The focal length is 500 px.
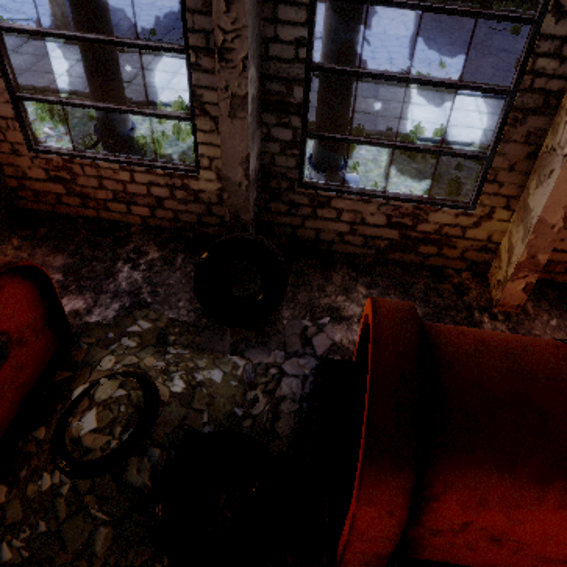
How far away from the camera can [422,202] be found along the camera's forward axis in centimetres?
781

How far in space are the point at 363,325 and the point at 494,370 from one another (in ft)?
6.01

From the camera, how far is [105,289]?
8316mm

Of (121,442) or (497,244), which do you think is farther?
(497,244)

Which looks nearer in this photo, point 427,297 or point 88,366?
point 88,366

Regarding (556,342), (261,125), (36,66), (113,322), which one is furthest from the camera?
(36,66)

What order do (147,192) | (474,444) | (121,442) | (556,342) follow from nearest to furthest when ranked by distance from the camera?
(474,444)
(556,342)
(121,442)
(147,192)

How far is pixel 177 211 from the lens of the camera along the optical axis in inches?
348

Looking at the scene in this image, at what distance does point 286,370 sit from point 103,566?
287 cm

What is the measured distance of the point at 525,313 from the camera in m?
8.14

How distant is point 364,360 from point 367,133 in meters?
7.46

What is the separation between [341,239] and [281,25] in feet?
12.4

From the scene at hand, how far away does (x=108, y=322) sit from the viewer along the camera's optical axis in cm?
791

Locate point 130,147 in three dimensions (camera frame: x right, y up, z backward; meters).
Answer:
(-2.85, 2.58, -9.35)

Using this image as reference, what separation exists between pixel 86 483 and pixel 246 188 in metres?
4.02

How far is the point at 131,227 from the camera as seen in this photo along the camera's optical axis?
9.24 meters

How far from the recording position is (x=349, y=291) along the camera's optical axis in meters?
8.37

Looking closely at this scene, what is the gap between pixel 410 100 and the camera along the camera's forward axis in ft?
45.6

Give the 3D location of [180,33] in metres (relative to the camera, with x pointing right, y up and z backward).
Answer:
(-3.51, 8.51, -16.23)

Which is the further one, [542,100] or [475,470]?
[542,100]

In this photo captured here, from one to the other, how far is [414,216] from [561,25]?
3484 mm

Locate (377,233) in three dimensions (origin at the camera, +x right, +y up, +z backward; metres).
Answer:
(1.62, 0.88, -8.44)

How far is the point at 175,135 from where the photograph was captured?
11.8 meters
